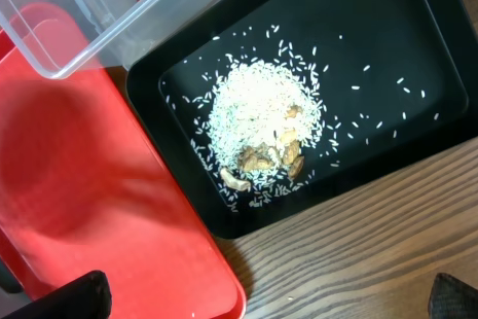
Is the black tray at (401,22) leftward or rightward of the gripper? -> right
Guess how far the black tray at (401,22) is from the lens. [inches] Number only. -> 10.7
